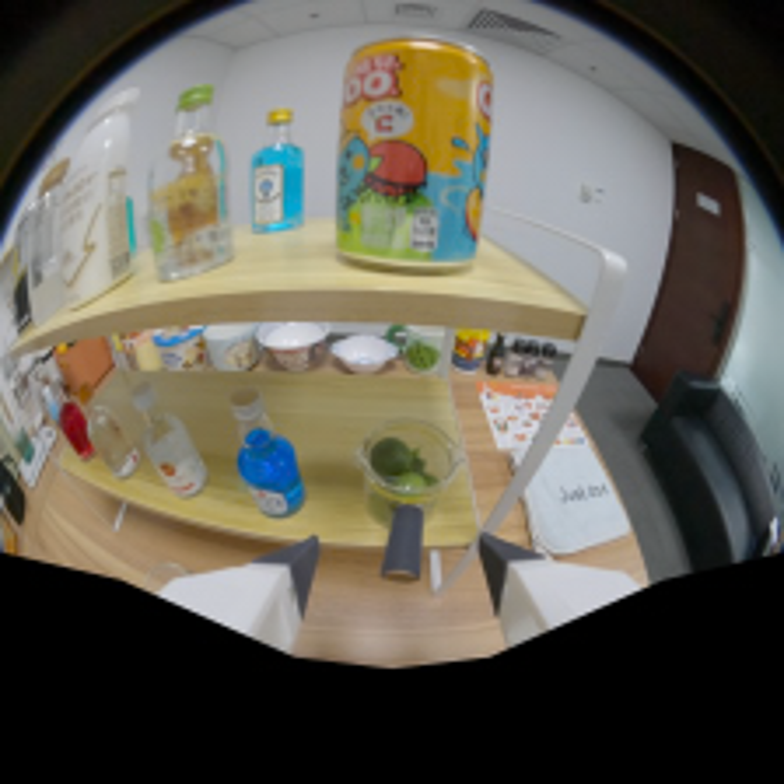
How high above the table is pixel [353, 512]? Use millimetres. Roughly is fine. 159
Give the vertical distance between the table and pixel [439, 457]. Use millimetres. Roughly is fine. 215
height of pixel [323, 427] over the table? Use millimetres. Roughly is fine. 158
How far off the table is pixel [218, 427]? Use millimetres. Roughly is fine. 158
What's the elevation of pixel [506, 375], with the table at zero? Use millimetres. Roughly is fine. 0
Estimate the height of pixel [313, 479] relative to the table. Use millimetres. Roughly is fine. 158
